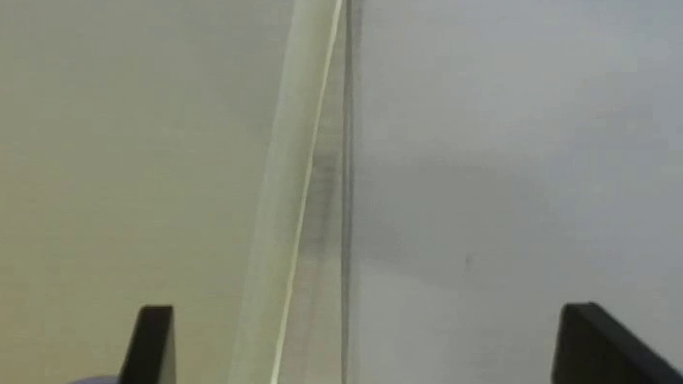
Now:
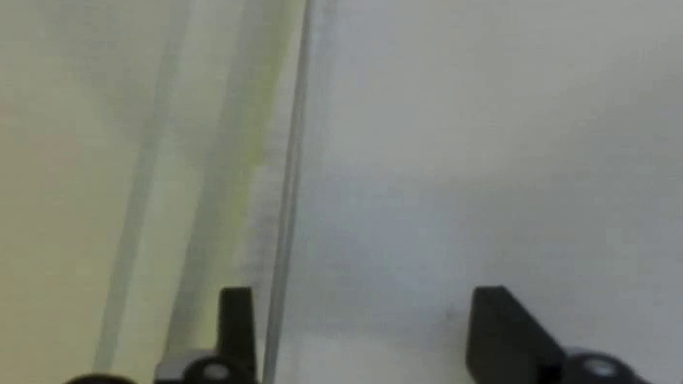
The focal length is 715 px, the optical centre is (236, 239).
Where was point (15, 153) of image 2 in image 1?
[177, 186]
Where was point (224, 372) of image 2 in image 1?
on the gripper
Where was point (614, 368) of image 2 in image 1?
on the gripper
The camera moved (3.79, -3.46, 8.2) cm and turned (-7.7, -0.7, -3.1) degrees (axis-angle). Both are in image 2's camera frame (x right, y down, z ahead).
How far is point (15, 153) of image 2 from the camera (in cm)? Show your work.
In image 1: (177, 186)
Lens distortion: small
Corrected for the turn = (177, 186) rotated by (7.7, 0.7, 3.1) degrees = (190, 85)
Parallax in x = 190 - 15 = 175 px
Pixels from centre = 190 - 236 = -46 px
Depth = (focal length × move right - pixels from centre × move ahead) / parallax = (715 × 3.79 - (-46) × 8.2) / 175 = (2709.85 - (-377.2)) / 175 = 3087.05 / 175 = 17.6 cm
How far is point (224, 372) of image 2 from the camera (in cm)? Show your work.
In image 1: it moves with the camera, so can't triangulate
Depth by eye ≈ 12.3 cm
